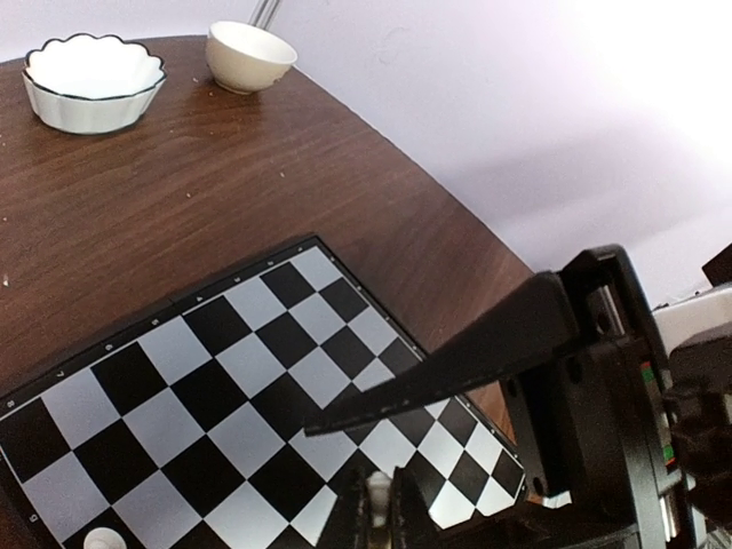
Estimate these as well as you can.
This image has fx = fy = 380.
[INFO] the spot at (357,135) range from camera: 51cm
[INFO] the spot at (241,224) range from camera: 30cm
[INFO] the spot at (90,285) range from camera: 19cm
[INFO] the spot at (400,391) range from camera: 10cm
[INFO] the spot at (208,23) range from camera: 49cm
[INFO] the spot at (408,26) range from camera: 51cm
